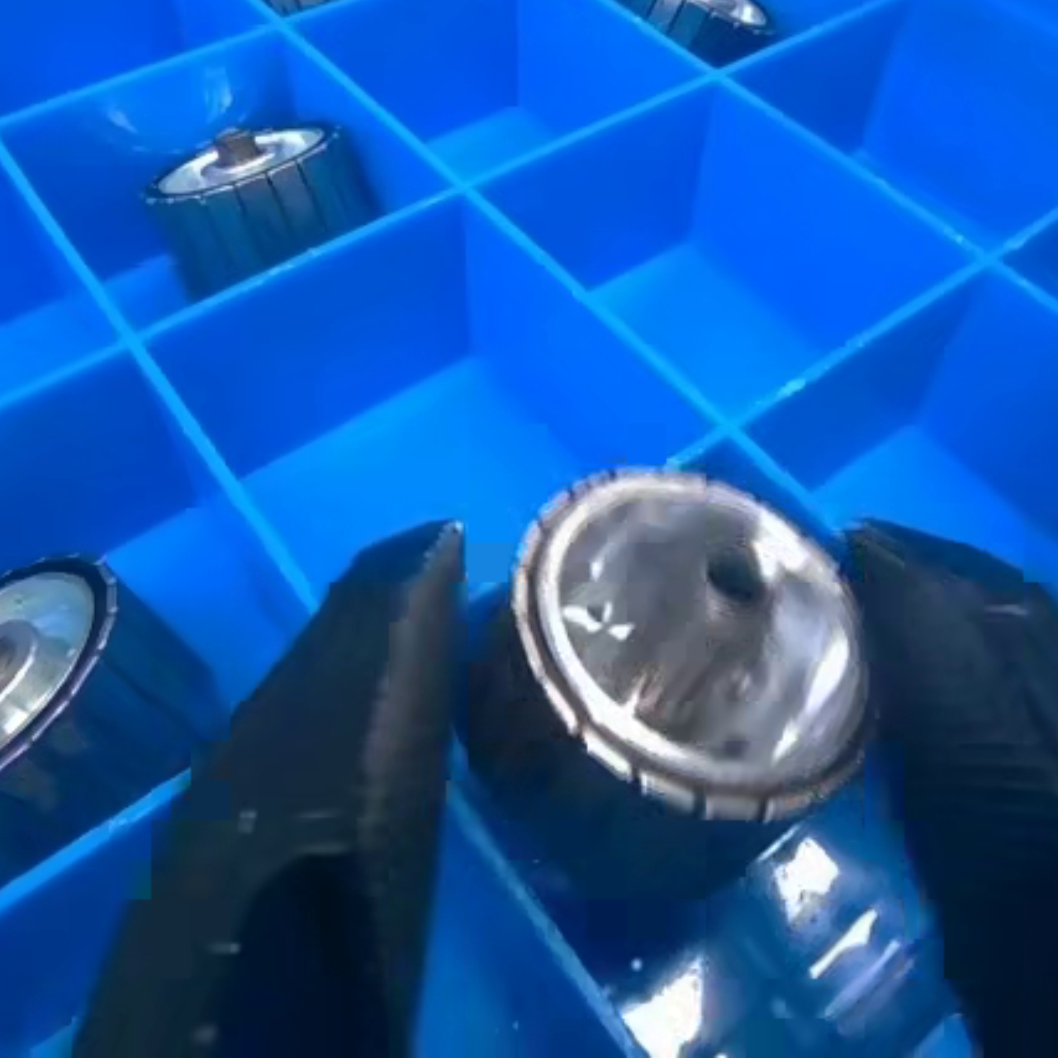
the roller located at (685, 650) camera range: 0.091 m
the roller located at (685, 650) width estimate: 0.042 m
